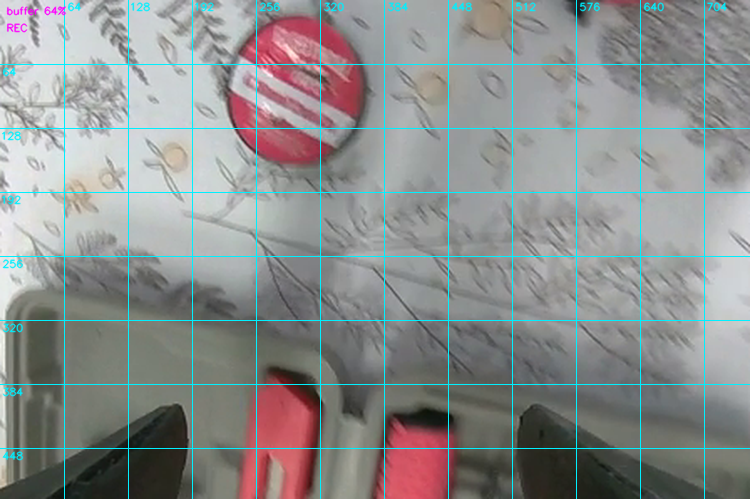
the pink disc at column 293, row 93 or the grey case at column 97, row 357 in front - The pink disc.
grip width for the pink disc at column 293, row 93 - 4.2 centimeters.
